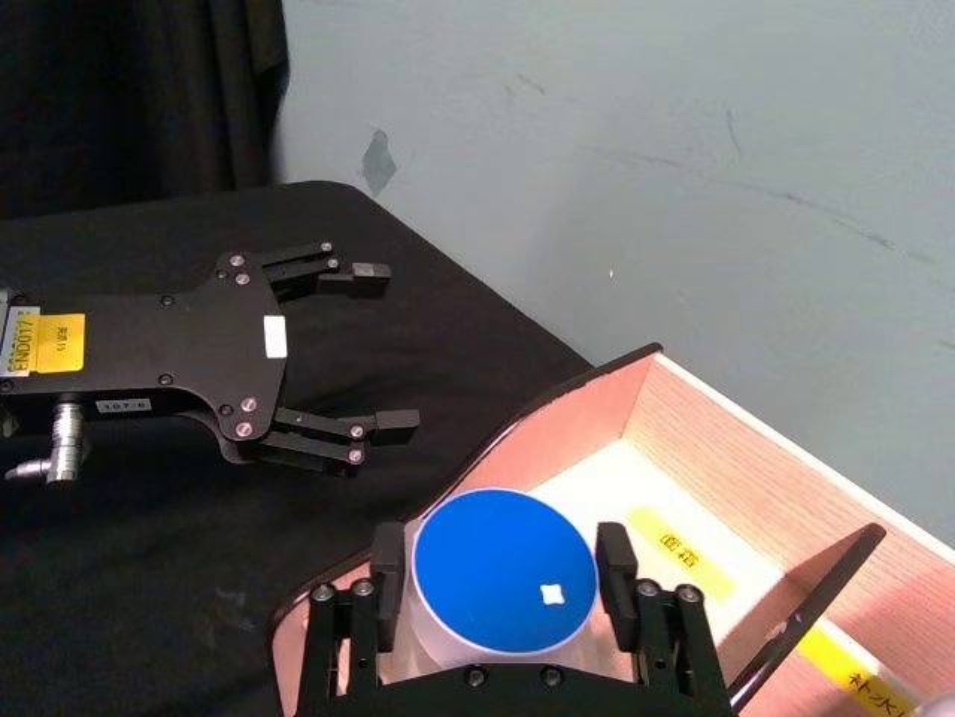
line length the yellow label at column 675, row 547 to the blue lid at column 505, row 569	0.133 m
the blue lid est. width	0.044 m
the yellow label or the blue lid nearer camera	The blue lid
